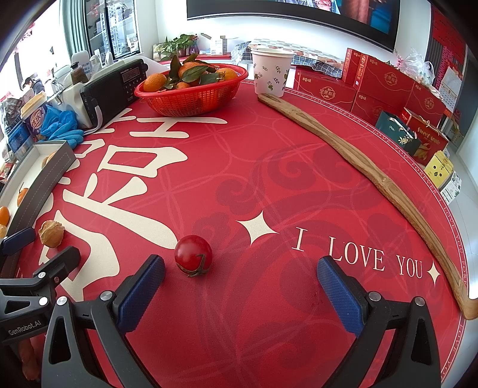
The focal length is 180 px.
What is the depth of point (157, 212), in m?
0.138
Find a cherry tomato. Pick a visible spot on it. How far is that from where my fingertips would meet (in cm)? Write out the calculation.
Where the fingertips would meet: at (242, 254), depth ≈ 12.9 cm
Cherry tomato: at (193, 254), depth ≈ 9.9 cm
Forward = object depth − fingertip depth = 9.9 − 12.9 = -3.0 cm
Right of the fingertips ≈ -2.8 cm
Down from the fingertips ≈ -0.8 cm
Distance = √(forward² + right² + down²) = √((-3.0)² + (-2.8)² + (-0.8)²) = 4.2 cm
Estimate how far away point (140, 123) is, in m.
0.231
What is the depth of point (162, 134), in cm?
20.6
